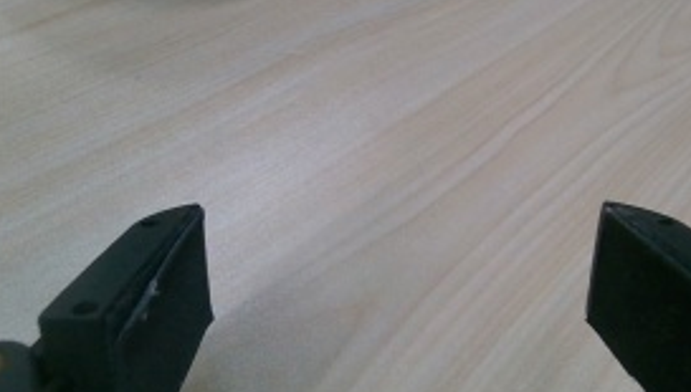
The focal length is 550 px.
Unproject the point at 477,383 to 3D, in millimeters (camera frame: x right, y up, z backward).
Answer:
(35, -49, -143)

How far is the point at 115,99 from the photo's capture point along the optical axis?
154mm

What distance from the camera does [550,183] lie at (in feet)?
0.60

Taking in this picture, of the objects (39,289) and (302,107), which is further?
(302,107)

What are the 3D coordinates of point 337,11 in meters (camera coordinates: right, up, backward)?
(-0.003, 0.065, -0.194)

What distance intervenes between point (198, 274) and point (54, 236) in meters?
0.06

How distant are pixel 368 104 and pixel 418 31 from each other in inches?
1.68

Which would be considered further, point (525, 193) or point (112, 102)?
point (525, 193)

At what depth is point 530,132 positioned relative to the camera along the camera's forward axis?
192mm

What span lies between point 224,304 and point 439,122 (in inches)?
3.63

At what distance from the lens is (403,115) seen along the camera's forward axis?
18.0cm

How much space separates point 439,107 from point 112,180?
10.5 centimetres

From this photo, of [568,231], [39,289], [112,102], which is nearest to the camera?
[39,289]

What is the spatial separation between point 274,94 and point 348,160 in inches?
1.21

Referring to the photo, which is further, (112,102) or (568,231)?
(568,231)

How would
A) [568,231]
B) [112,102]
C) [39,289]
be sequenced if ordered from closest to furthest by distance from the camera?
1. [39,289]
2. [112,102]
3. [568,231]

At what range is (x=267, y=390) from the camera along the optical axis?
0.13 m

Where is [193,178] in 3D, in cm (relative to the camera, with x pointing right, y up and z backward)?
(-4.1, 0.5, -15.0)

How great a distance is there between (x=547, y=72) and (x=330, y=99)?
0.09 meters

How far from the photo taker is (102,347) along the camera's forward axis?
0.209 feet

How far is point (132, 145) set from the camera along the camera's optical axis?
5.88 inches

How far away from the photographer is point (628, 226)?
8.6 centimetres

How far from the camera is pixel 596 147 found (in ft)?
0.65
